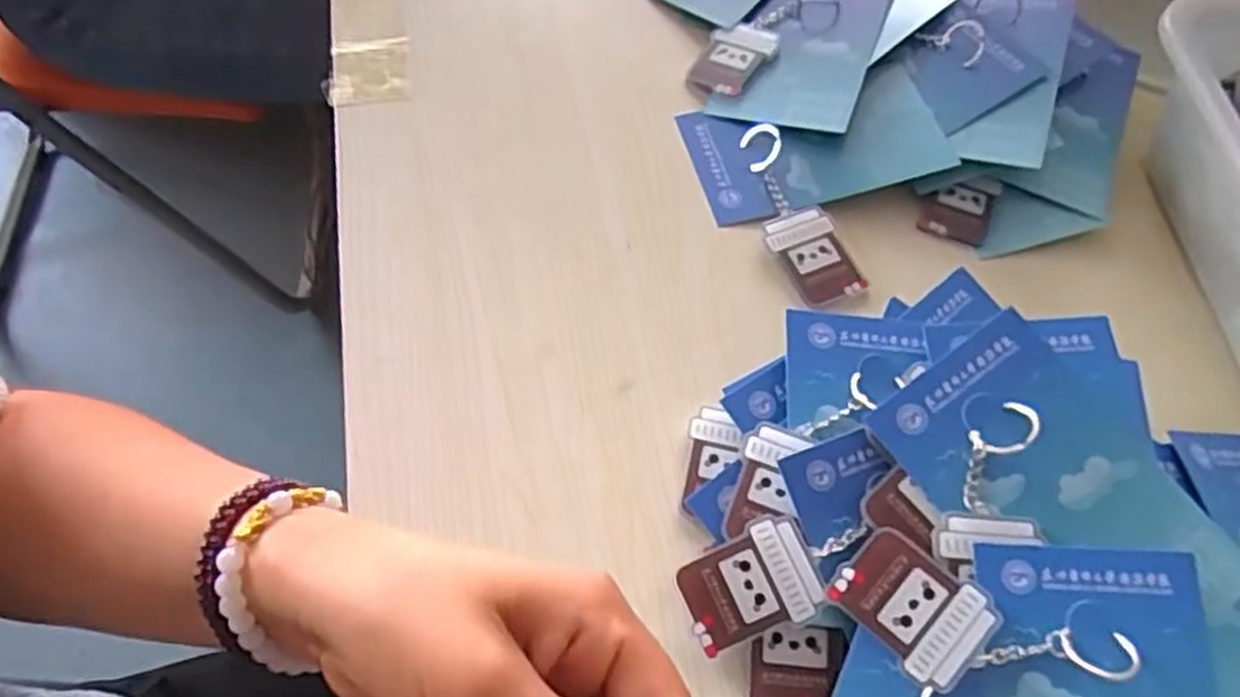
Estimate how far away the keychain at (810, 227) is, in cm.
42.5
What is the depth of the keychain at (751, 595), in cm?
31.1
